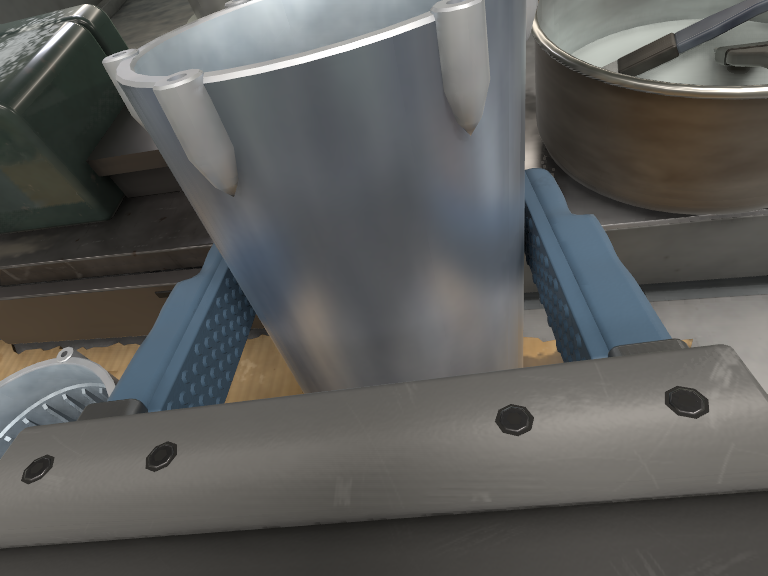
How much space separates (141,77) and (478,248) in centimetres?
7.1

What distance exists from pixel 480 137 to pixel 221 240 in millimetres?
58

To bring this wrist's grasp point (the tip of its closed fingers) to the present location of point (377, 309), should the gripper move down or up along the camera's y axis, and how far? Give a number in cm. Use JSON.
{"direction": "down", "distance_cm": 2.5}

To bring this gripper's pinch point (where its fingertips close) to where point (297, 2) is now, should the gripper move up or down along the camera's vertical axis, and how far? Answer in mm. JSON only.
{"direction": "up", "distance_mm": 59}

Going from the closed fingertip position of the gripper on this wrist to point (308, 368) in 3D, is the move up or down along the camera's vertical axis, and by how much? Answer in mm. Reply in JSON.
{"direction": "down", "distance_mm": 42}

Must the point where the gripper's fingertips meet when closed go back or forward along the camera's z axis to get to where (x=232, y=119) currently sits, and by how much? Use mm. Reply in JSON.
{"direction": "back", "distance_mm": 78}

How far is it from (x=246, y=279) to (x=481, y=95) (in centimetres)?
6.4

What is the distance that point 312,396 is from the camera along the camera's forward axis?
72mm

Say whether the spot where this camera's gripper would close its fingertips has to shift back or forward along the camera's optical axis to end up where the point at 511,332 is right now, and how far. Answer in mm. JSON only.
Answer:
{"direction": "back", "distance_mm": 21}

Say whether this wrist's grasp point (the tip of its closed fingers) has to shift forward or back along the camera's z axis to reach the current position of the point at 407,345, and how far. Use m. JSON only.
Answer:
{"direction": "back", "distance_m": 0.043}

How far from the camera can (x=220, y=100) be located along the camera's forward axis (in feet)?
0.241

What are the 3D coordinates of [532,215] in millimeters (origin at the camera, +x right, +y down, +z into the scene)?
(38, -18, 121)

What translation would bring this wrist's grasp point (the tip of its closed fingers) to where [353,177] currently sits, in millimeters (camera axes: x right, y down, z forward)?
(-5, 2, -72)

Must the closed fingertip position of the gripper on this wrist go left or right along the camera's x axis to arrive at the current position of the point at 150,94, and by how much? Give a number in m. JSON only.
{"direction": "left", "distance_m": 0.039}

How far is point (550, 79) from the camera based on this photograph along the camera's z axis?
0.252m

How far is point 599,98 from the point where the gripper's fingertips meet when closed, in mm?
143

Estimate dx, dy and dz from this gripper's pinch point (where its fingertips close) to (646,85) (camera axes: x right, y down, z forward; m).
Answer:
(0.111, -0.065, 0.048)

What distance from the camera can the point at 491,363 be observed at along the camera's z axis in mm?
129

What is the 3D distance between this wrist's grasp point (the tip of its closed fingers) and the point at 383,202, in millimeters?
68

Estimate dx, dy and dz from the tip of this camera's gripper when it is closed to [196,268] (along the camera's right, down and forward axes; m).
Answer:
(-0.125, 0.008, 0.166)
